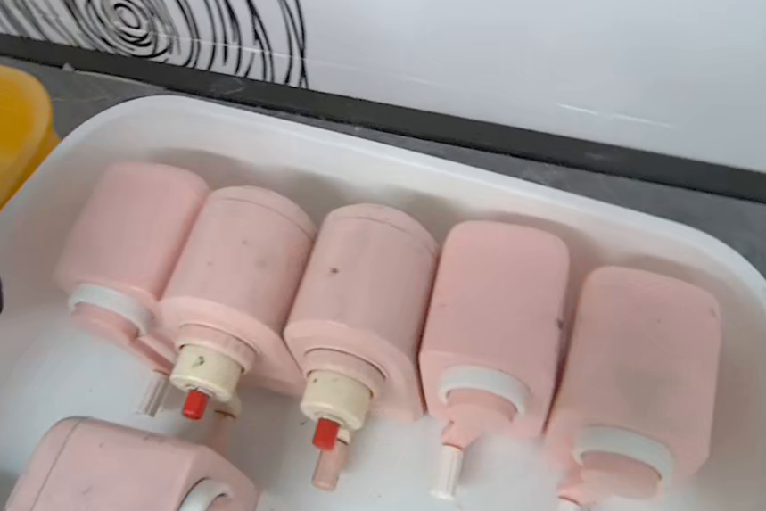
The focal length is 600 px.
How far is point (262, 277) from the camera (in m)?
0.244
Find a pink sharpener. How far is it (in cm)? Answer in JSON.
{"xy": [634, 403], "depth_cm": 21.3}
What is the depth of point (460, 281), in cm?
23.3
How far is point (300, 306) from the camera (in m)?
0.232
